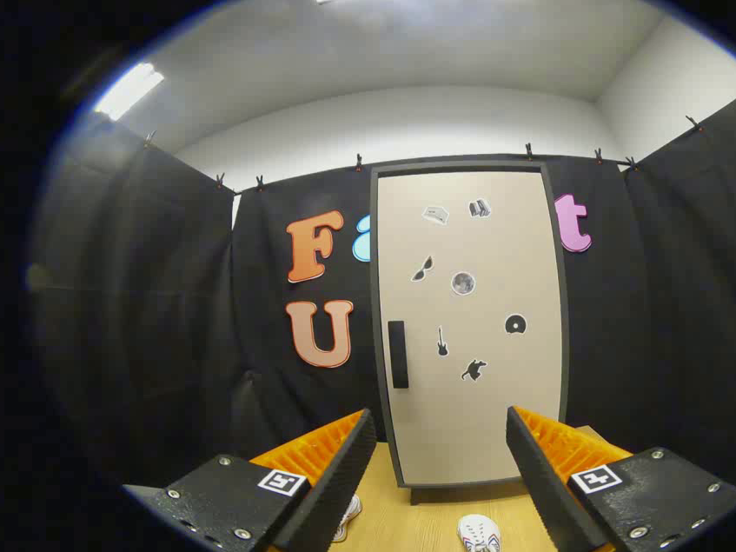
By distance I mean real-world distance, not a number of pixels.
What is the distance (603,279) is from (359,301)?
95.0 cm

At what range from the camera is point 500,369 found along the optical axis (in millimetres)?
448

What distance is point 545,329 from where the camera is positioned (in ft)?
1.411

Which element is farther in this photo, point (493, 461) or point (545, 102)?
point (545, 102)

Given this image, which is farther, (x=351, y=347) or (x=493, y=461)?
(x=351, y=347)

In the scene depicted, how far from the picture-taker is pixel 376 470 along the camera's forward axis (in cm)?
66.5

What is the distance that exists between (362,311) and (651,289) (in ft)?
3.783

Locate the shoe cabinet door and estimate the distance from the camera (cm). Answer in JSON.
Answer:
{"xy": [469, 422], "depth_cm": 45.3}

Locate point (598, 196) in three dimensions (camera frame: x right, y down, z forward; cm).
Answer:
(92.1, -41.8, 85.8)

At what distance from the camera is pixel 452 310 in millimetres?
488

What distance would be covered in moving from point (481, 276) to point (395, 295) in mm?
163

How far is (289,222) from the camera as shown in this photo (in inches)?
46.82

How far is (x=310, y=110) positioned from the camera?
1688mm

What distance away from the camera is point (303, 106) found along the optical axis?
5.627 feet

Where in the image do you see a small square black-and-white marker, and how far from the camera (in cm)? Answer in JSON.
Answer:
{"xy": [283, 482], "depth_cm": 6.8}

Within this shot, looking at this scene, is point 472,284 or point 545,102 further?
point 545,102

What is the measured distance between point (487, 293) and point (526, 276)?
0.082 m

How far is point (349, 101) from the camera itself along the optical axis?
1640 millimetres

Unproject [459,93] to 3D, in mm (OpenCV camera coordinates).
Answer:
(499, -1448, 1491)

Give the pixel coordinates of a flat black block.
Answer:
(222, 492)
